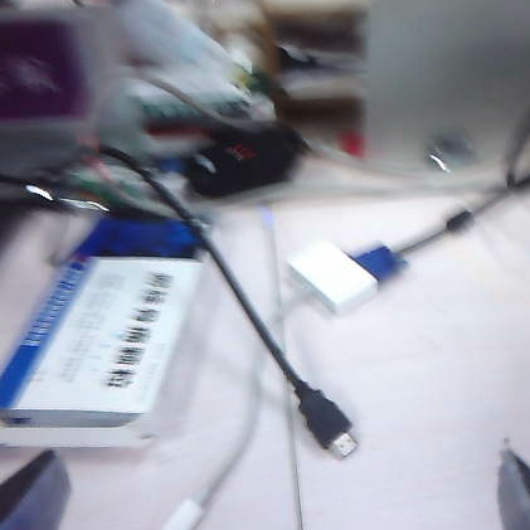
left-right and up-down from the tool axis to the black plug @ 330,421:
0.006 metres right / 0.169 metres down
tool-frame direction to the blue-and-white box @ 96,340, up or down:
down
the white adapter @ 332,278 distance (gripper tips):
0.327 metres
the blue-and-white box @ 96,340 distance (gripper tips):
0.309 metres
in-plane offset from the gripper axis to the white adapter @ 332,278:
0.006 metres right / 0.150 metres down
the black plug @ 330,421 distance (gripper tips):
0.240 metres
